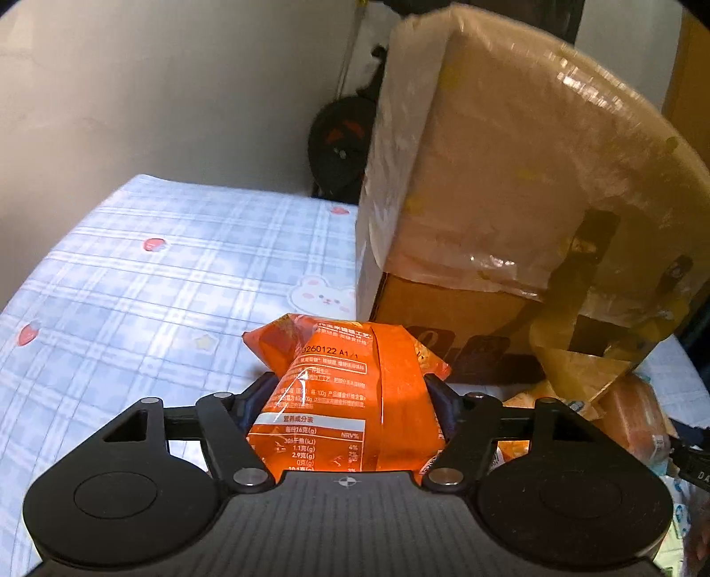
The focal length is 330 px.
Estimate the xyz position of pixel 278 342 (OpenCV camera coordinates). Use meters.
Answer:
(-0.031, 0.020, 0.150)

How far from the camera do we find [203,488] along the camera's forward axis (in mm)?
53

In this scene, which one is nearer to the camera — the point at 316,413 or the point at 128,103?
the point at 316,413

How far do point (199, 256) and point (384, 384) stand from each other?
226 mm

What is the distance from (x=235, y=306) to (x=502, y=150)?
0.205m

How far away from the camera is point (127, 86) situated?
58.2cm

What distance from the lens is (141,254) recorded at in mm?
260

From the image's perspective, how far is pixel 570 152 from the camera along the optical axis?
105 millimetres

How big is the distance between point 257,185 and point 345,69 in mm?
646

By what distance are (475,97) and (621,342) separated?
7.44 inches

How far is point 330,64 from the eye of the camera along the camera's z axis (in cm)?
111.4

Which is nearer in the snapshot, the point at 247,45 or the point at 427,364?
the point at 427,364

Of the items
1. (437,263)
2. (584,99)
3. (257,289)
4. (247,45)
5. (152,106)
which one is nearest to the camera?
(584,99)

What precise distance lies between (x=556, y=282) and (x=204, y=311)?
0.231 meters

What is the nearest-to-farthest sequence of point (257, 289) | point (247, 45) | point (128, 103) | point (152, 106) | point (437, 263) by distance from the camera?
point (437, 263) → point (257, 289) → point (128, 103) → point (152, 106) → point (247, 45)

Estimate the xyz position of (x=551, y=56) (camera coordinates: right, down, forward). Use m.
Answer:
(0.076, -0.090, 0.079)

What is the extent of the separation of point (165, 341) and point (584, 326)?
27.1cm

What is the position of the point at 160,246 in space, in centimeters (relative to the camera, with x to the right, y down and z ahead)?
(-17.4, -5.1, 27.3)

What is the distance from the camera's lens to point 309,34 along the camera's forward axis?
94.1 cm

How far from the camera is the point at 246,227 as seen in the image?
0.323m

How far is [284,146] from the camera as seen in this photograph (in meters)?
1.205

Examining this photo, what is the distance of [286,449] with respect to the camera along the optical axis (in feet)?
0.314

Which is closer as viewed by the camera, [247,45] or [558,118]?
[558,118]
